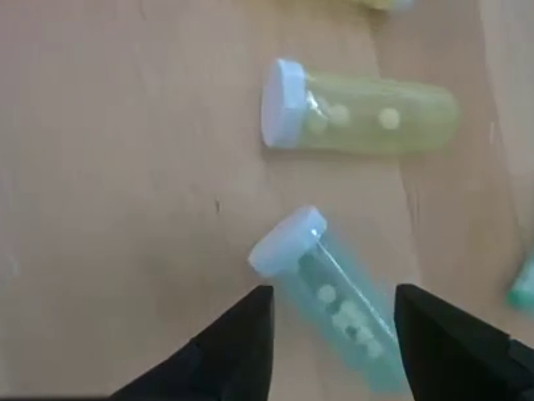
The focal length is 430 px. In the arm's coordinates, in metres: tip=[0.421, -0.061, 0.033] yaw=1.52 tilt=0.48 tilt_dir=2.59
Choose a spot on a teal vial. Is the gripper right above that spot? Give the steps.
Teal vial: pixel (333, 303)
Where the gripper would land: (314, 304)
Gap right in the image ≈ 0.006 m
Gap up in the image ≈ -0.001 m
Image right, in the arm's axes = (cos(yaw), sin(yaw)) = (cos(1.52), sin(1.52)) = (0.051, 0.999)
Image up, in the arm's axes = (-sin(yaw), cos(yaw)) = (-0.999, 0.051)
Move = gap right * image right + gap up * image up = 0.006 * (0.051, 0.999) + (-0.001) * (-0.999, 0.051) = (0.001, 0.006) m
Target = tip + move = (0.421, -0.061) + (0.001, 0.006) = (0.422, -0.055) m
Distance to move = sqrt(0.001^2 + 0.006^2) = 0.006 m
Lined up (within 0.02 m)? 0.006 < 0.02, so yes
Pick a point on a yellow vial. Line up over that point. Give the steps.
Yellow vial: pixel (360, 111)
Where the gripper would land: (314, 304)
Gap right in the image ≈ 0.015 m
Gap up in the image ≈ 0.059 m
Image right, in the arm's axes = (cos(yaw), sin(yaw)) = (cos(1.52), sin(1.52)) = (0.051, 0.999)
Image up, in the arm's axes = (-sin(yaw), cos(yaw)) = (-0.999, 0.051)
Move = gap right * image right + gap up * image up = 0.015 * (0.051, 0.999) + 0.059 * (-0.999, 0.051) = (-0.058, 0.018) m
Target = tip + move = (0.421, -0.061) + (-0.058, 0.018) = (0.363, -0.043) m
Distance to move = sqrt((-0.058)^2 + 0.018^2) = 0.061 m
Lined up to begin with (within 0.02 m)? 0.061 >= 0.02, so no
